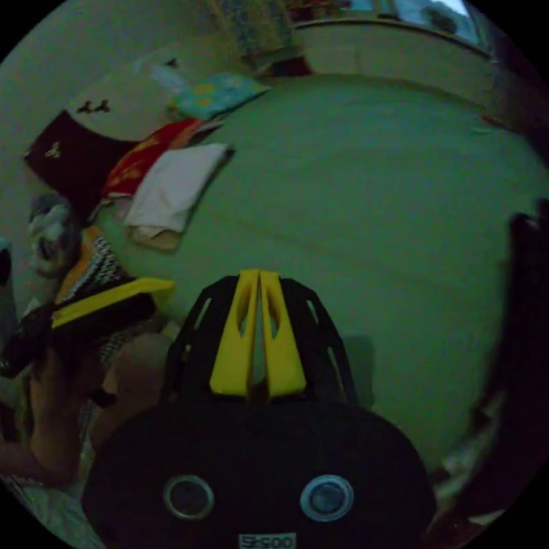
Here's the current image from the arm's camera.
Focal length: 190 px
Pixel [138, 197] lies at roughly 57.2 cm from the camera.
Relative to the camera, pixel [344, 333] sits at a depth of 29.0 cm.
Looking through the camera, pixel [103, 251] is about 69.4 cm away.
From where the picture was taken, pixel [347, 333] is about 28.9 cm away.
Judging by eye, pixel [161, 214] is 52.4 cm from the camera.
The camera is separated from pixel [108, 256] by 69.9 cm.
The distance between the lens and pixel [137, 180] is 74.3 cm.
The Euclidean distance from pixel [137, 180] to pixel [347, 333] measures 107.8 cm.
